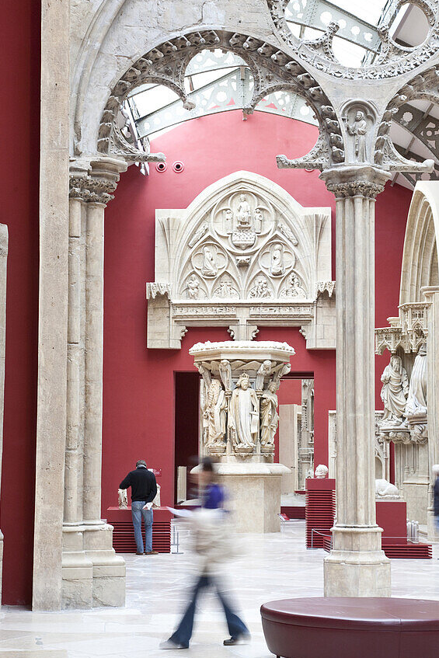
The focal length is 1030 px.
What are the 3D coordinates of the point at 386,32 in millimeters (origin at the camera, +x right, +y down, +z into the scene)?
(1556, -2764, 9648)

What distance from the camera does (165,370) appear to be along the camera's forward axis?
21.9 meters

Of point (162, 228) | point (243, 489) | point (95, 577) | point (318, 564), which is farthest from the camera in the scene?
point (162, 228)

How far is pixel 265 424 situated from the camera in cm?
1690

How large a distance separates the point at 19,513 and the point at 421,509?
11.5 m

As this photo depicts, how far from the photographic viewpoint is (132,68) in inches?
361

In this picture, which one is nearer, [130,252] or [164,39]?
[164,39]

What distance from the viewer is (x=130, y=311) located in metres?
22.1

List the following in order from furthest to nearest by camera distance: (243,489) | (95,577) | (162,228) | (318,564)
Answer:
(162,228) → (243,489) → (318,564) → (95,577)

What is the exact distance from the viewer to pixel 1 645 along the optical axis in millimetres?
6595

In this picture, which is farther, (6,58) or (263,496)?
(263,496)

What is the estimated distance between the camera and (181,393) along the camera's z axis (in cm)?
3064

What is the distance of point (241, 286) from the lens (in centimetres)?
2194

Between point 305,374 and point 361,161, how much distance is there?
44.1 ft

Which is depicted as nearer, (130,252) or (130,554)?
(130,554)

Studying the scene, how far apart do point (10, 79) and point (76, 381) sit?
2.61 meters

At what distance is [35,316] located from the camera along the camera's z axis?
8.60 meters

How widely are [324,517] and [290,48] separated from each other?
8.71 meters

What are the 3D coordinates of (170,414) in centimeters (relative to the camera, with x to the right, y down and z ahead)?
(-104, 181, 2183)

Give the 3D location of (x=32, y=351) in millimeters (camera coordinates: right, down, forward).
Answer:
(-1558, 188, 8572)

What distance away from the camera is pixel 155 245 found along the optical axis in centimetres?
2207

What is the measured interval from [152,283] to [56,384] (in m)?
13.4

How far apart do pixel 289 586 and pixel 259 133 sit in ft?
47.3
